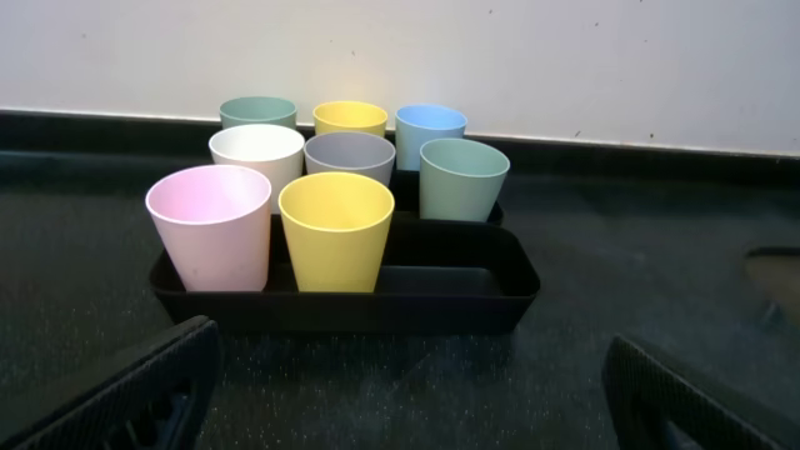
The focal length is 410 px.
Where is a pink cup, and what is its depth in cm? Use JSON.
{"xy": [210, 228], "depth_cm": 24.9}
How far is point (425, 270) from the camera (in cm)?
36.4
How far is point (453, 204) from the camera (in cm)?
35.5
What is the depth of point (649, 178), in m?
0.567
